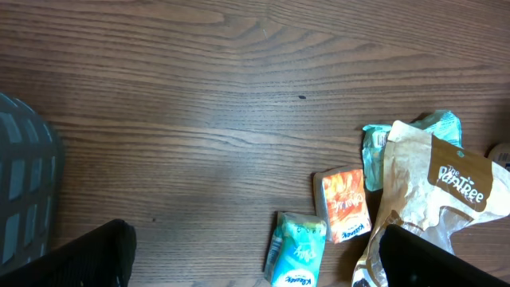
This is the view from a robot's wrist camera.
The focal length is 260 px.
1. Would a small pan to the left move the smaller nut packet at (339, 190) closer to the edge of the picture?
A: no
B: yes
B
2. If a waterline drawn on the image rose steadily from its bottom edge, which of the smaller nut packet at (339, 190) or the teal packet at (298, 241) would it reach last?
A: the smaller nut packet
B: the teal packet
A
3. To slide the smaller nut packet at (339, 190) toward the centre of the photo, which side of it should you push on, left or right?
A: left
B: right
B
